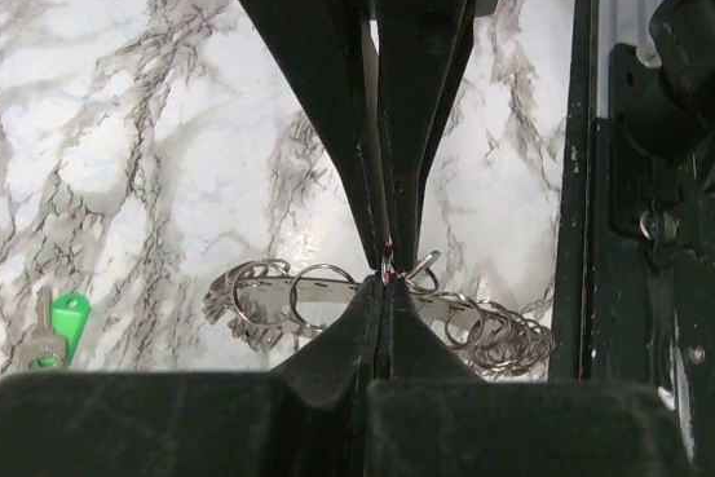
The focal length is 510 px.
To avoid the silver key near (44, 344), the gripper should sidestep right.
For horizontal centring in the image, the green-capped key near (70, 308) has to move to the right.
